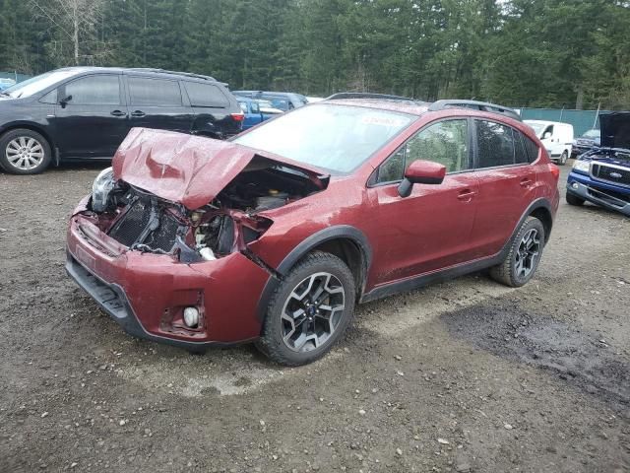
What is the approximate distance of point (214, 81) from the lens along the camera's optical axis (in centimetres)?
1002

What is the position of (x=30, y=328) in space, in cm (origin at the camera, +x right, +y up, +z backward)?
(-192, -62, -346)

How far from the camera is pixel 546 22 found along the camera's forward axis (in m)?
39.3

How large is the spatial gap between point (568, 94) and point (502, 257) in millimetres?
41795

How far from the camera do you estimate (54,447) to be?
2.43 m

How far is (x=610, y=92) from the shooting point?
34.7 m

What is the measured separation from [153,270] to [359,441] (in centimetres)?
142

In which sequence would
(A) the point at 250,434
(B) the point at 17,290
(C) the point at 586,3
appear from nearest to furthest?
(A) the point at 250,434 → (B) the point at 17,290 → (C) the point at 586,3

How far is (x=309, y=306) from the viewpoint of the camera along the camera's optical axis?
325cm

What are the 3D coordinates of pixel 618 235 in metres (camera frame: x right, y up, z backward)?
(4.82, 0.02, -8.16)

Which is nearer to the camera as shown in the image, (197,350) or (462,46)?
(197,350)

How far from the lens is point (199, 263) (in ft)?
9.21

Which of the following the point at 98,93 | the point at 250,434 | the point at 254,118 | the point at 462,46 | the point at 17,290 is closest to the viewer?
the point at 250,434

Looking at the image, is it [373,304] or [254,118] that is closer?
[373,304]

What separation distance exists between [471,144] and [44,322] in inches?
139

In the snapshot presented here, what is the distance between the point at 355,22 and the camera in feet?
155

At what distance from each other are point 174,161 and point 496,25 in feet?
162

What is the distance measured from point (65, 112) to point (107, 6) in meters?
55.0

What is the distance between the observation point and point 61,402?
2.75 metres

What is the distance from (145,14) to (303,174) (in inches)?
2483

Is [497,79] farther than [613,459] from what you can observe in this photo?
Yes

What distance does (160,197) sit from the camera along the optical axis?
303cm

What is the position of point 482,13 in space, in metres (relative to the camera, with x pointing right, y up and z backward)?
(15.01, 19.94, -45.94)
